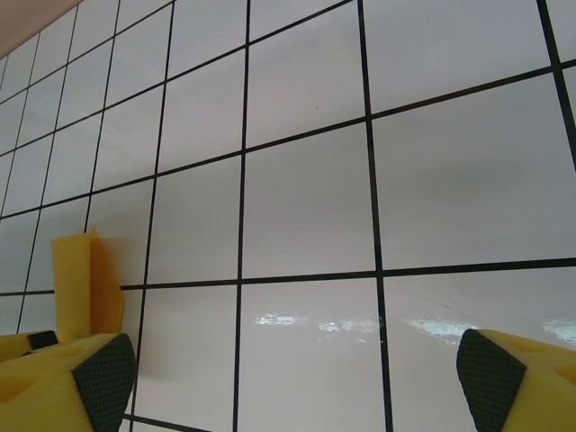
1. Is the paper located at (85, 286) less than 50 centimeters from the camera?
Yes.
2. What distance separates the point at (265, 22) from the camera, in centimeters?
29.8 centimeters.
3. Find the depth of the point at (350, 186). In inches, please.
8.9 inches.
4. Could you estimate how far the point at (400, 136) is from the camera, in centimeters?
21.6 centimeters.
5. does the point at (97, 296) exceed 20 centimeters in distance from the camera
Yes.
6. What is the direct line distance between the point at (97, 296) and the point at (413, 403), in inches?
11.0 inches.
